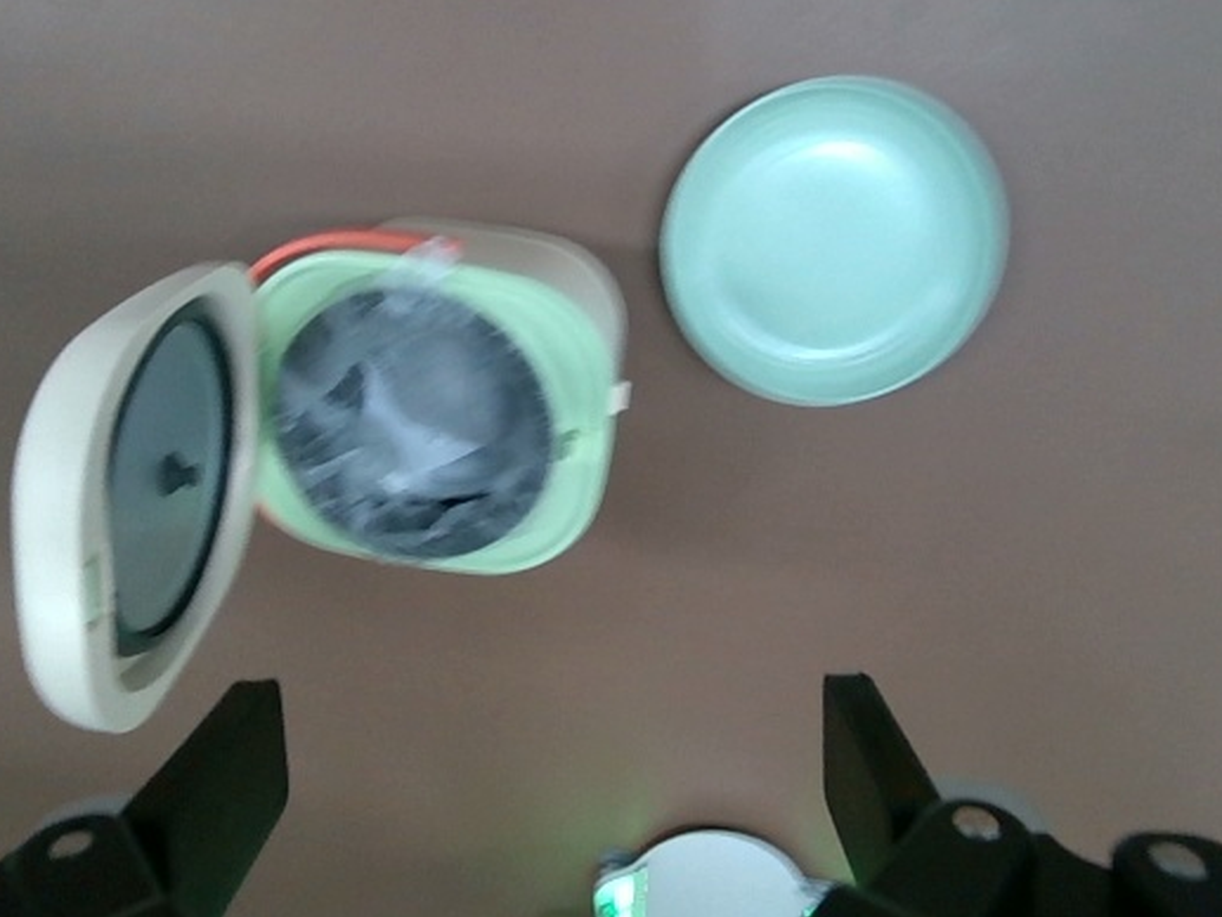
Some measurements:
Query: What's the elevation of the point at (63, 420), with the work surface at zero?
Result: It's 313mm up.
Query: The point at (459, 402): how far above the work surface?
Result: Its height is 185mm.
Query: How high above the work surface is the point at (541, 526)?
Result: Its height is 181mm.
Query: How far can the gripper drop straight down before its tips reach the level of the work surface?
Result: I'd estimate 446mm.
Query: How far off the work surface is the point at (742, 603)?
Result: Its height is 0mm.
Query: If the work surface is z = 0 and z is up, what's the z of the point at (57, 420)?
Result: It's 313mm up.
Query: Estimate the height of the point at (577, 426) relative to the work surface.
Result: It's 179mm up.
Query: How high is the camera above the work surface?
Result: It's 578mm up.
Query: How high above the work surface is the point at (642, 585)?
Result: It's 0mm up.
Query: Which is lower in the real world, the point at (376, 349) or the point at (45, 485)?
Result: It's the point at (376, 349).
